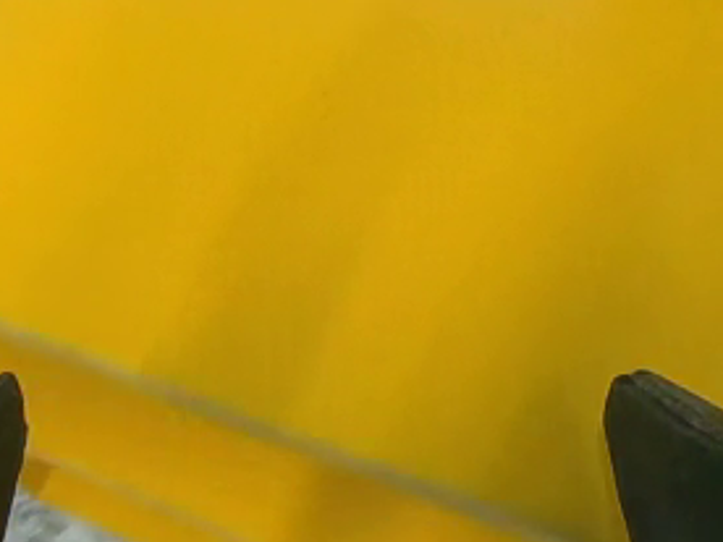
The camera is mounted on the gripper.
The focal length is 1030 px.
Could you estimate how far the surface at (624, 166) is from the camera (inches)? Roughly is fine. Maybe 8in.
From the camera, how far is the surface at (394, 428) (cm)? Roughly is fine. It's 18cm away.
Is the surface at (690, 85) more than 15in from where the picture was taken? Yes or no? no
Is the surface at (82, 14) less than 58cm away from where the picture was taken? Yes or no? yes
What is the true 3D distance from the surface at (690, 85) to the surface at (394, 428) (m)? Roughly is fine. The distance is about 0.09m.
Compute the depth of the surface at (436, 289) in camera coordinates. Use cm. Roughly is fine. 19cm.
